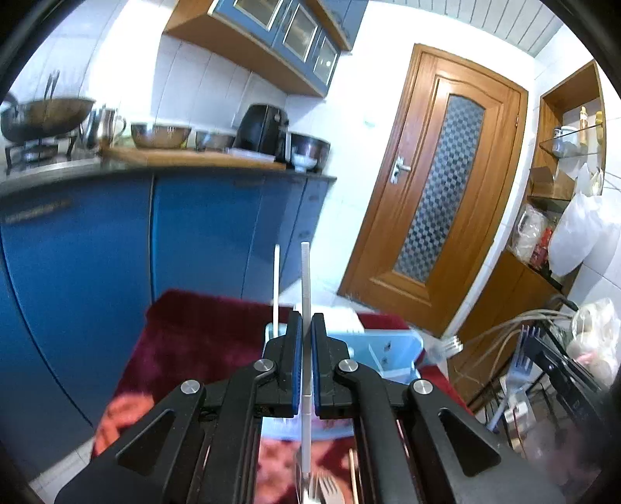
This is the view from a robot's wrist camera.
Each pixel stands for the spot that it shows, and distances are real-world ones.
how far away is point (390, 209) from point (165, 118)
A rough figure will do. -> Point (165, 118) and point (390, 209) sit about 138 centimetres from each other.
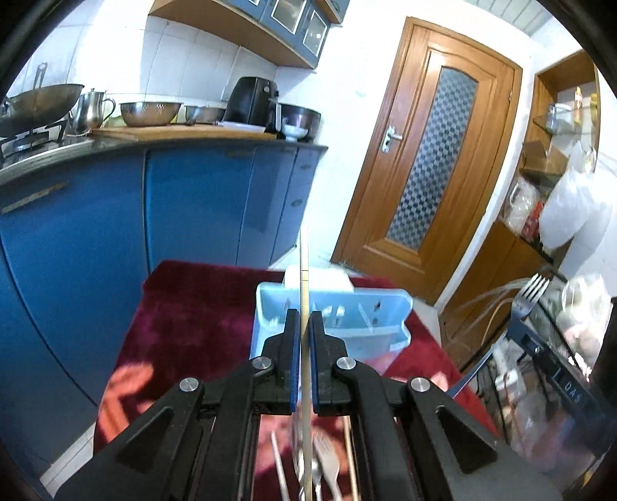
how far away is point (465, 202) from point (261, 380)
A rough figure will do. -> Point (261, 380) and point (465, 202) sit about 163 centimetres from each other.
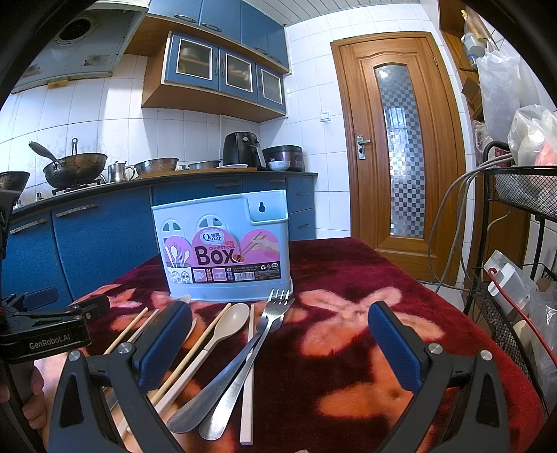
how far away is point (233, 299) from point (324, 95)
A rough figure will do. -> Point (324, 95) and point (233, 299) sit about 171 centimetres from each other.
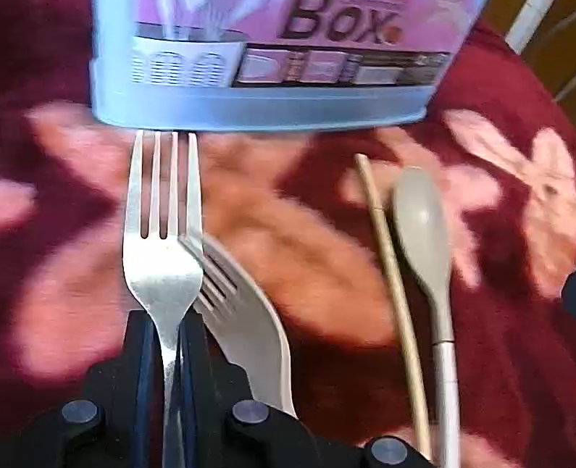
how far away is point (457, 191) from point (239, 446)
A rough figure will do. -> Point (239, 446) and point (457, 191) sit about 19 centimetres from each other.
